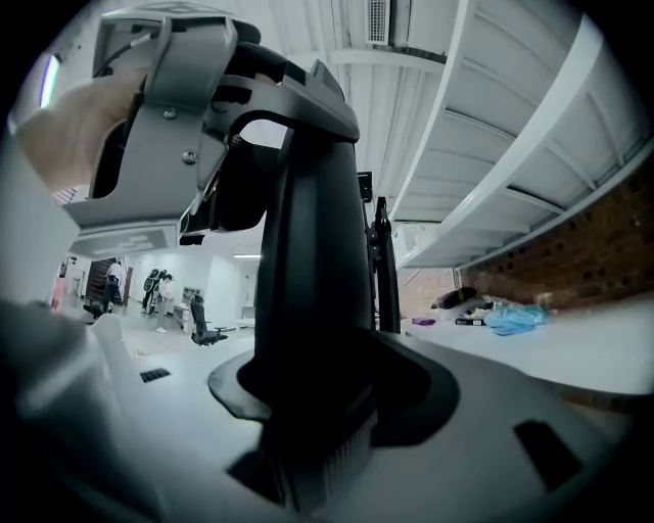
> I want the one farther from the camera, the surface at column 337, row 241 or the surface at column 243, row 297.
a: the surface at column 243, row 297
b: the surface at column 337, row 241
a
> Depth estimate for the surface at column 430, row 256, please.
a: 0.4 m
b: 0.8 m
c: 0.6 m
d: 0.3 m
b
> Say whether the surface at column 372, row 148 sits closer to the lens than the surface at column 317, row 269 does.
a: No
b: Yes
a
